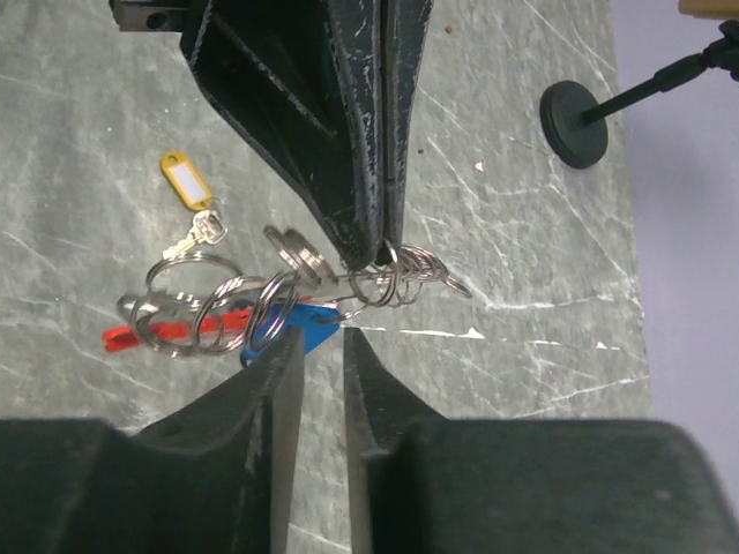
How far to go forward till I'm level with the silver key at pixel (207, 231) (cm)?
18.1 cm along the approach axis.

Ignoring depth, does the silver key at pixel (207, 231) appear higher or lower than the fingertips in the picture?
The silver key at pixel (207, 231) is higher in the picture.

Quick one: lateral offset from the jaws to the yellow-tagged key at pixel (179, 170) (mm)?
Roughly 113 mm left.

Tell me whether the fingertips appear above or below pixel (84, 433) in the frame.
In the frame, the fingertips are above pixel (84, 433).

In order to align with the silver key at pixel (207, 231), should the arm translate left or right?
It's left for the silver key at pixel (207, 231).

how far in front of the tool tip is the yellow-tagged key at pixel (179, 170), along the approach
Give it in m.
It's 0.213 m.

